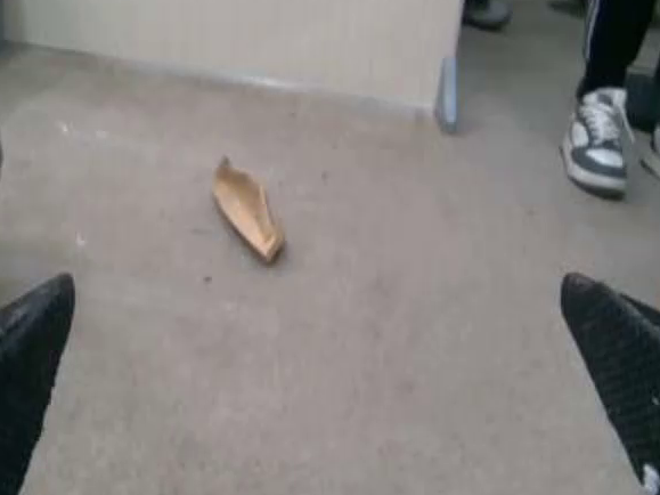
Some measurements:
* **farther from lens, pixel column 614, row 194 or pixel column 266, row 459:** Pixel column 614, row 194.
* **measured depth of pixel column 597, row 61:** 135 cm.
* **viewer distance to pixel column 591, row 108:** 136 cm.
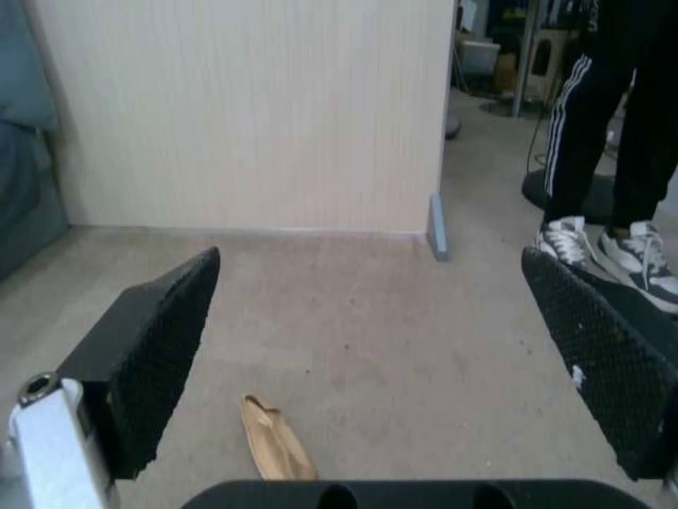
* **farther from lens, pixel column 532, row 211 or pixel column 162, row 145:** Pixel column 532, row 211.
* **measured depth of pixel column 126, row 99:** 107 cm.
* **viewer distance to pixel column 411, row 273:** 102 cm.
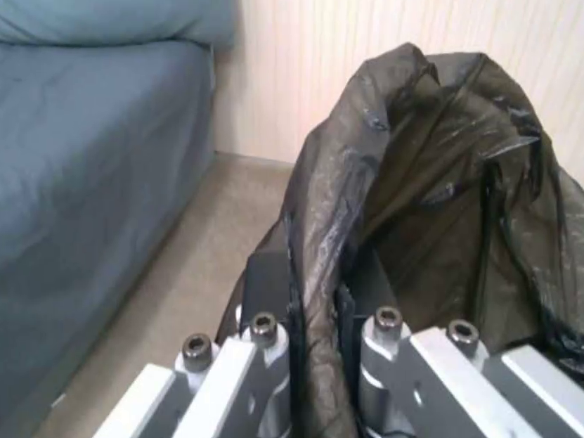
* **farther from lens, pixel column 23, row 163 or pixel column 298, row 62:** Pixel column 298, row 62.
* **measured depth of pixel column 535, row 91:** 82 cm.
* **viewer distance to pixel column 447, row 229:** 18 cm.
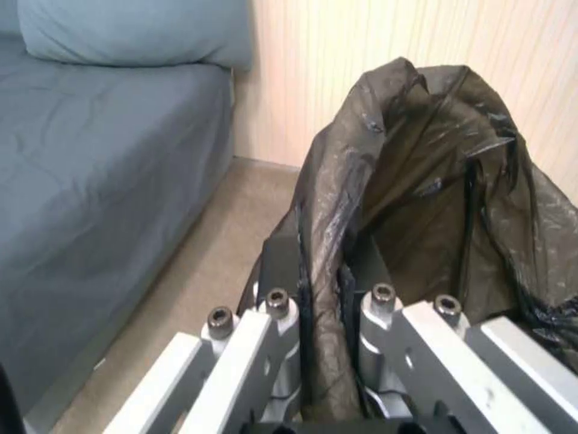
* **farther from lens, pixel column 268, row 196 or pixel column 177, row 328:** Pixel column 268, row 196.
* **measured depth of pixel column 172, row 42:** 77 cm.
* **viewer distance to pixel column 184, row 155:** 70 cm.
